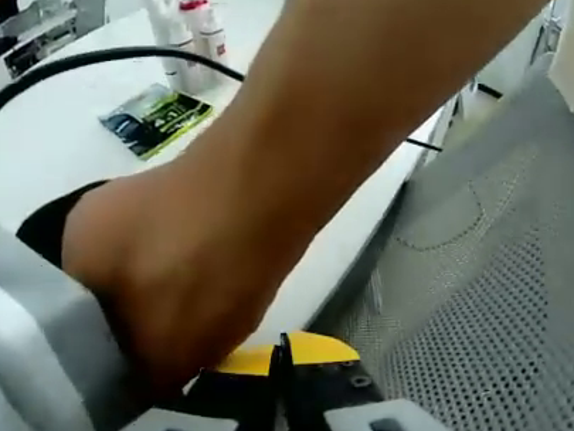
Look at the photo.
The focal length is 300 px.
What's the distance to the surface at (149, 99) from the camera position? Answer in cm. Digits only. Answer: 38.7
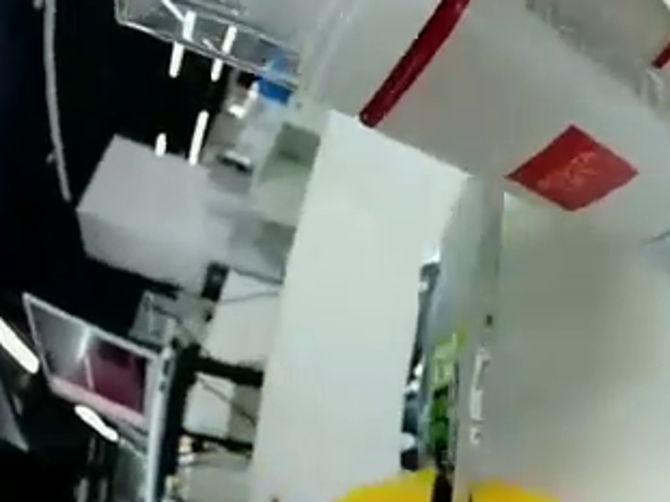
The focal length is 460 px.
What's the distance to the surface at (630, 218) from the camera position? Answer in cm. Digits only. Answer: 6.9
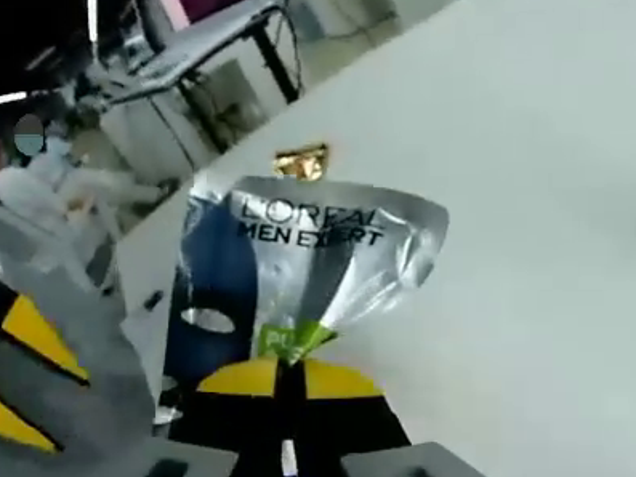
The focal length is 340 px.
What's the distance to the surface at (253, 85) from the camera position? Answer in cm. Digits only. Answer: 182.2
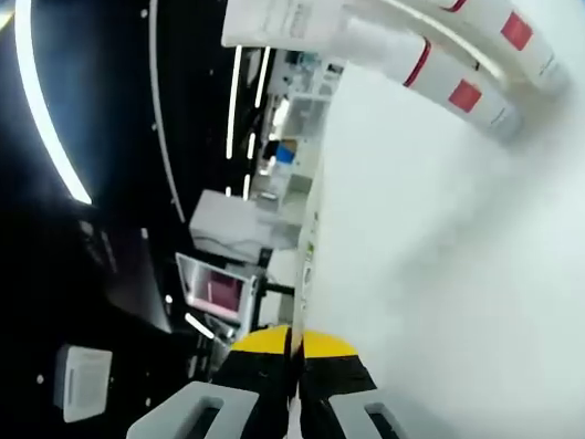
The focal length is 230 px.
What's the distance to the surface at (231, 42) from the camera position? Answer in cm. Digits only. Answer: 15.1
